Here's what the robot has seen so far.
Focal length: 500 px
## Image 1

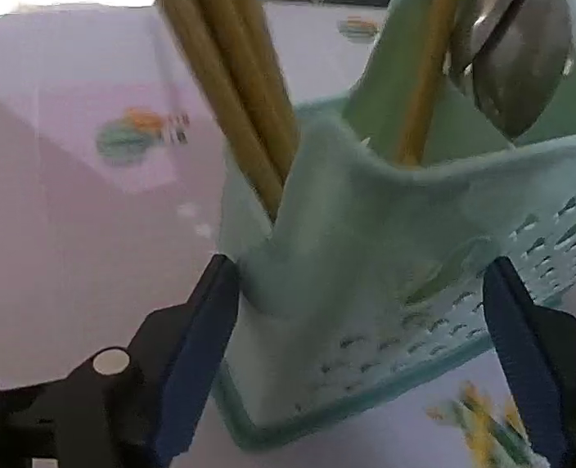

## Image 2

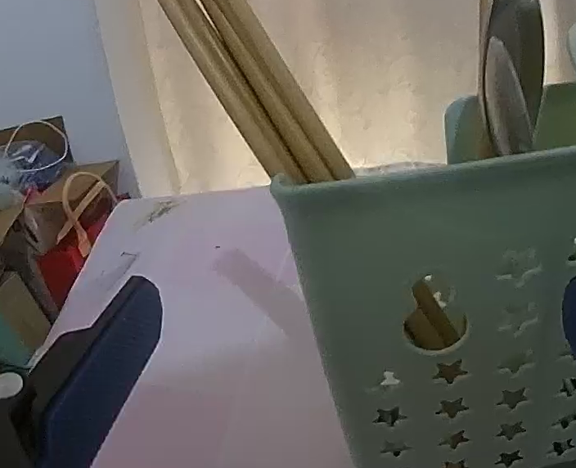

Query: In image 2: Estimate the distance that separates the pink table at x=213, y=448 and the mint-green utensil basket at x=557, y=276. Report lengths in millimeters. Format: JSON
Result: {"estimate_mm": 203}
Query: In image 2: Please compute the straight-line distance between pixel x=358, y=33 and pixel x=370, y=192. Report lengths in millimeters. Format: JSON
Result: {"estimate_mm": 1243}
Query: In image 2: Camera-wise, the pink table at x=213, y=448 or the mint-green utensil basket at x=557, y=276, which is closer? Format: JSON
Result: {"estimate": "mint-green utensil basket"}
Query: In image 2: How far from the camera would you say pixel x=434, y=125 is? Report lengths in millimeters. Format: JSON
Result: {"estimate_mm": 1309}
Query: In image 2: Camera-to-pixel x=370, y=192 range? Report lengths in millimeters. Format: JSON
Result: {"estimate_mm": 94}
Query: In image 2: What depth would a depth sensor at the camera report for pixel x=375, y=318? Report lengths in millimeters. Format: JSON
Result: {"estimate_mm": 110}
